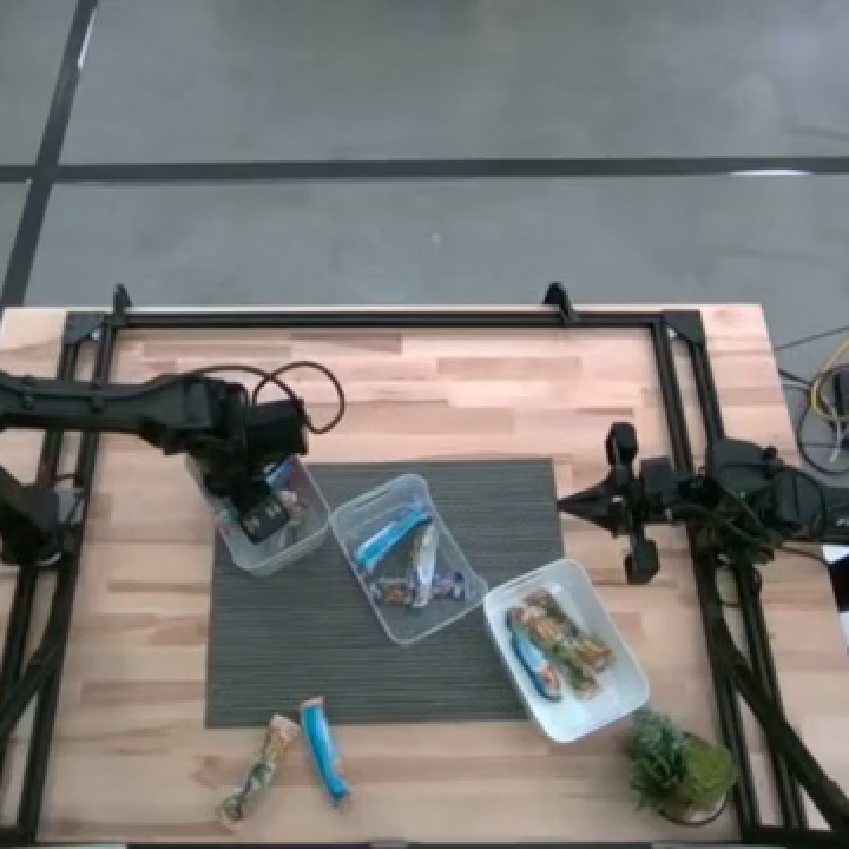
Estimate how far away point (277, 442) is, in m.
0.805
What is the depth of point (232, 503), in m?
0.919
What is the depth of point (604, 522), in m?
0.895
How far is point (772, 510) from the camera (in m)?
0.844
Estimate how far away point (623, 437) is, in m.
0.894
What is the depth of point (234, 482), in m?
0.874
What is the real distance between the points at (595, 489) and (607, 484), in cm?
1.5
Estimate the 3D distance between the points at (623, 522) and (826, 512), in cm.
22.4
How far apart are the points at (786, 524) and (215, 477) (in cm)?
64.0
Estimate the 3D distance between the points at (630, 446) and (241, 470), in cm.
45.7
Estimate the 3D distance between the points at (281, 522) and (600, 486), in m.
0.376
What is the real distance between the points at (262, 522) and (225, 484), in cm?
6.2
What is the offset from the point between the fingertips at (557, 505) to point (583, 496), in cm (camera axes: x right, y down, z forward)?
2.8, -1.2, -0.9
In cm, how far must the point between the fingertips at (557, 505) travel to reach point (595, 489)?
4.8
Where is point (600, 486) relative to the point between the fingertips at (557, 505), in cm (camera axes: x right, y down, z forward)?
4.8, -2.3, -1.0
